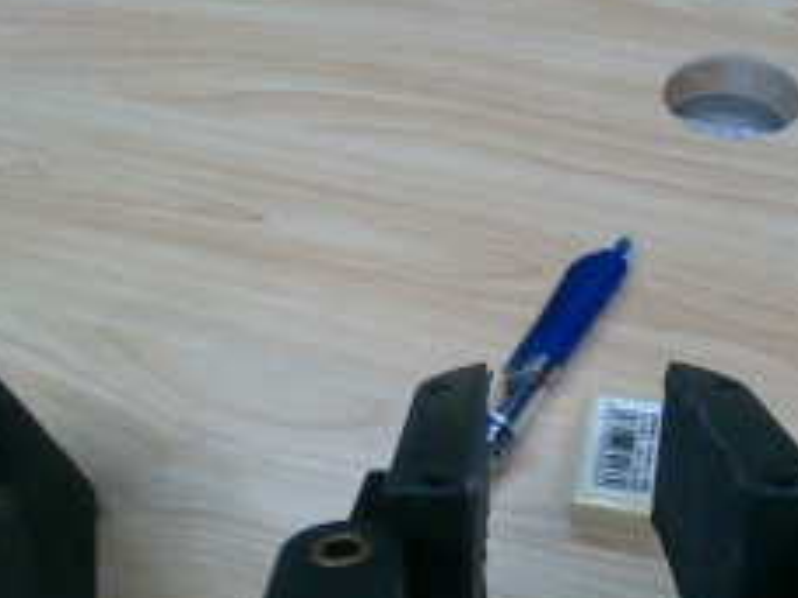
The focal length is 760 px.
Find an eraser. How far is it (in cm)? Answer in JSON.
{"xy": [610, 491], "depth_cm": 17.9}
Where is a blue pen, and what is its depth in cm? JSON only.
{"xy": [596, 274], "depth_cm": 22.1}
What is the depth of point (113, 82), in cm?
30.8
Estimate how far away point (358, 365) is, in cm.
22.0
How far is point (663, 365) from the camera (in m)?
0.214
